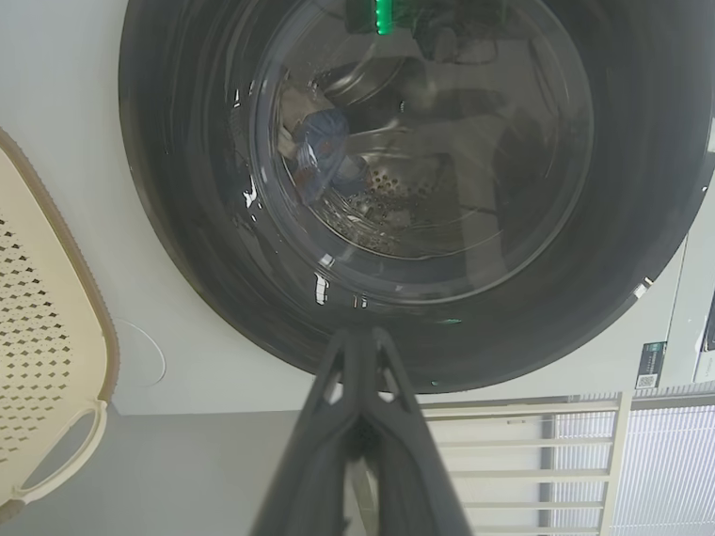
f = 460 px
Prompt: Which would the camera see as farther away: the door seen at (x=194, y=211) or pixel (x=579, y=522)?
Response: Pixel (x=579, y=522)

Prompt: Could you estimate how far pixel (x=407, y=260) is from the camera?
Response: 47.1 centimeters

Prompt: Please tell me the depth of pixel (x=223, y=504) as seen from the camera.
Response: 89.2 centimeters

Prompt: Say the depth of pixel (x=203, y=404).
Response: 58.0 centimeters

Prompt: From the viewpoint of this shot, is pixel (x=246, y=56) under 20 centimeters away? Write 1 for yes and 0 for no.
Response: 0

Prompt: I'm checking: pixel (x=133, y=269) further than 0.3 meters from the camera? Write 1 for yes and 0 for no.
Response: 1

